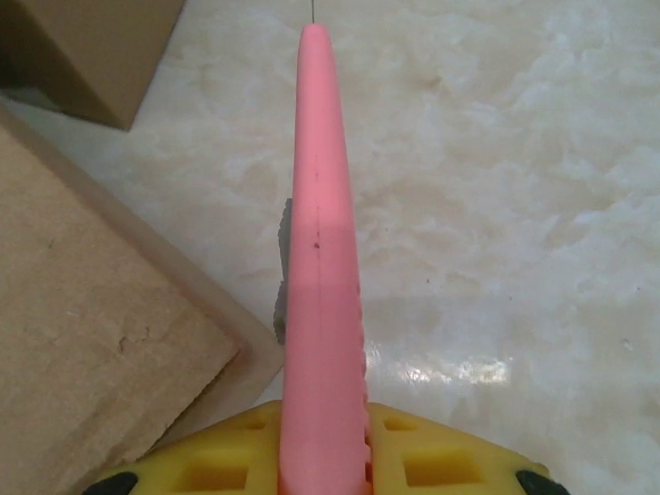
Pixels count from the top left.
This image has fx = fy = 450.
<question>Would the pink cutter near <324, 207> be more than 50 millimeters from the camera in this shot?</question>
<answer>Yes.</answer>
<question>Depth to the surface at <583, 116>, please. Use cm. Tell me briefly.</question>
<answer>The camera sees the surface at <583, 116> at a depth of 26.6 centimeters.</answer>
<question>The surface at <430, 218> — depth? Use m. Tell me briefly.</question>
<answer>The depth of the surface at <430, 218> is 0.247 meters.</answer>
